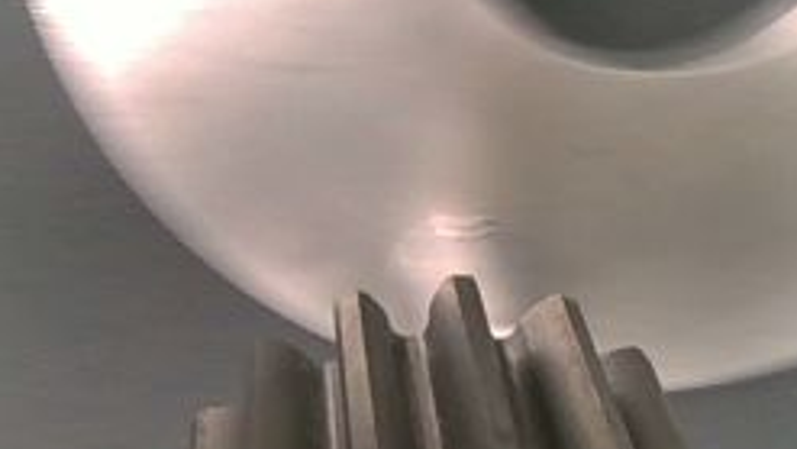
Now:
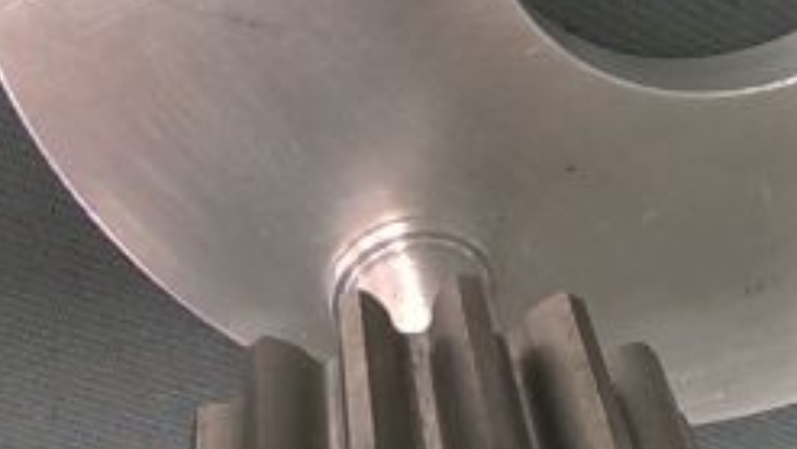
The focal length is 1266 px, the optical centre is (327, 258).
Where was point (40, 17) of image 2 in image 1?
[122, 85]
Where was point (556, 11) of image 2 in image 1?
[547, 22]
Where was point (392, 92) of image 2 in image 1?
[421, 107]
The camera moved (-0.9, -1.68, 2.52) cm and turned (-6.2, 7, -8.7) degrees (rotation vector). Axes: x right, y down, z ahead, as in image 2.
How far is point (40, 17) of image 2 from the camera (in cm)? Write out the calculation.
In image 1: (122, 85)
Lens distortion: small
With the camera's turn undone = (122, 85) rotated by (6.2, -7, 8.7) degrees = (-6, -106)
Shift in y = -106 - 17 = -123 px
Pixels from centre = -106 - 258 = -364 px
Depth = (focal length * move down - pixels from centre * move ahead) / shift = (1266 * (-1.68) - (-364) * 2.52) / (-123) = (-2126.88 - (-917.28)) / (-123) = -1209.6 / (-123) = 9.8 cm
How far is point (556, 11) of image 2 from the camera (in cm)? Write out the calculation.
In image 1: (547, 22)
Lens distortion: small
With the camera's turn undone = (547, 22) rotated by (6.2, -7, 8.7) degrees = (438, -93)
Shift in x = 438 - 556 = -118 px
Pixels from centre = 438 - 327 = 111 px
Depth = (focal length * move right - pixels from centre * move ahead) / shift = (1266 * (-0.9) - 111 * 2.52) / (-118) = (-1139.4 - 279.72) / (-118) = -1419.12 / (-118) = 12.0 cm
